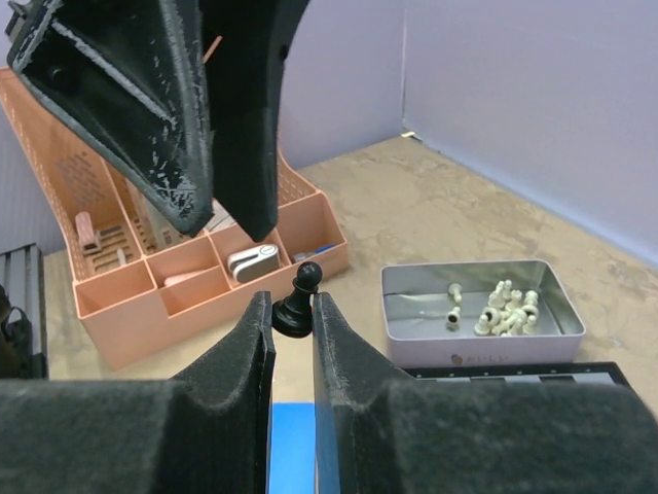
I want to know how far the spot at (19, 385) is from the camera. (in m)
0.032 metres.

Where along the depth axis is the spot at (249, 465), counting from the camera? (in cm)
6.6 centimetres.

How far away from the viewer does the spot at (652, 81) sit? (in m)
0.534 metres.

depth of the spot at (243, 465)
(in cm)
6.0 centimetres.

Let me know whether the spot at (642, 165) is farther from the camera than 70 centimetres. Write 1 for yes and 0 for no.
0

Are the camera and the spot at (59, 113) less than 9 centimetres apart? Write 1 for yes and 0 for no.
0

